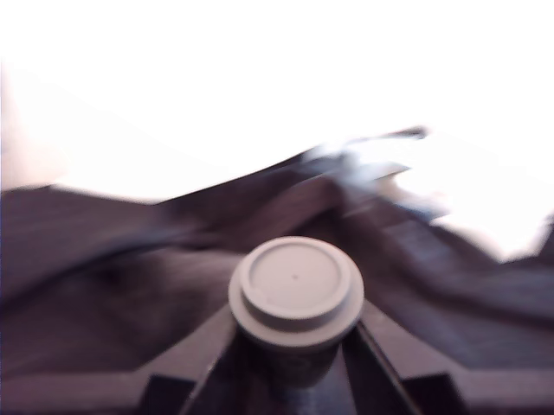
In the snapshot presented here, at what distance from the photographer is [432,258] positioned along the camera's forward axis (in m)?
0.366

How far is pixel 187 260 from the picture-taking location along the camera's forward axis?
1.131 feet

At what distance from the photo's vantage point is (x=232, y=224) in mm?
376

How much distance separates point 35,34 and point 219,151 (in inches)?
6.28

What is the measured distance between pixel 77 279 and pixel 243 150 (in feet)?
0.545

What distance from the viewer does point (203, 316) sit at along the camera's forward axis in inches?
11.48

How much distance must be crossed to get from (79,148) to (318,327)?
1.022 feet

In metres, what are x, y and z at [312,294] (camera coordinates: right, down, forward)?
(0.008, 0.021, 0.095)

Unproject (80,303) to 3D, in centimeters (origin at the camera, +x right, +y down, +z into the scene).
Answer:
(-13.5, 6.6, 26.7)

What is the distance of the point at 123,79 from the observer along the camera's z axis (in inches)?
12.03

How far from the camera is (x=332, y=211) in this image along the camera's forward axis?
1.246 ft

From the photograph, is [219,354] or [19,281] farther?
[19,281]

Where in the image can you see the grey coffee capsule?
(295, 290)

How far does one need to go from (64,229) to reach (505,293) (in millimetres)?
377

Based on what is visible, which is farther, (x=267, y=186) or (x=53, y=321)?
(x=267, y=186)

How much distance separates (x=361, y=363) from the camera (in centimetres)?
10.2

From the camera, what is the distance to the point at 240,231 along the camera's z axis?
37.0cm

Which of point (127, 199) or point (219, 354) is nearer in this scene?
point (219, 354)
